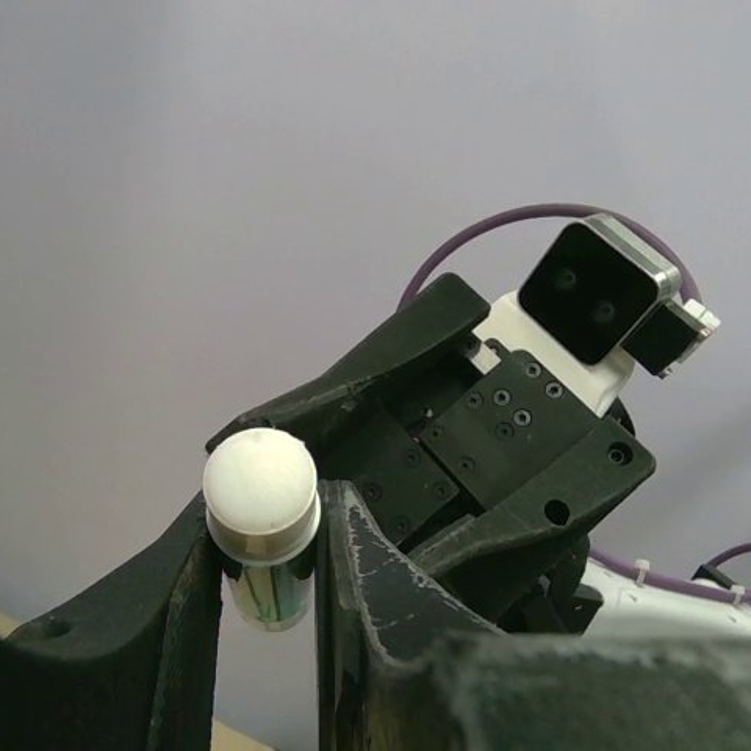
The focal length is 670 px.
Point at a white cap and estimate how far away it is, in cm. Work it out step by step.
Pixel: (260, 476)
Opposite edges: (255, 428), (267, 566)
Size in pixels = sqrt((267 - 255)^2 + (566 - 428)^2) = 139 px
Actual size ≈ 2.2 cm
Depth = focal length * actual size / size in pixels = 670 * 2.2 / 139 = 10.6 cm
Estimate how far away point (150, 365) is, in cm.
71.8
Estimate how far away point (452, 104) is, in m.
0.646
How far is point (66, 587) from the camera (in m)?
0.771
